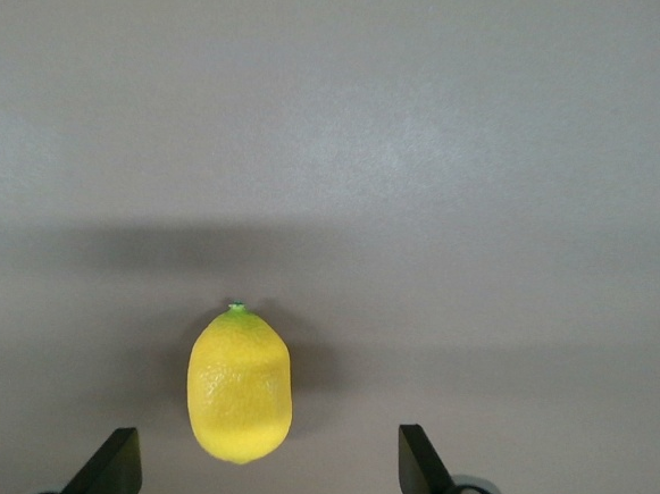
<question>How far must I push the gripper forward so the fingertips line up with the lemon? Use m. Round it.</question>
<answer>0.06</answer>
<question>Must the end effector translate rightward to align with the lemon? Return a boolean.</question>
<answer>false</answer>
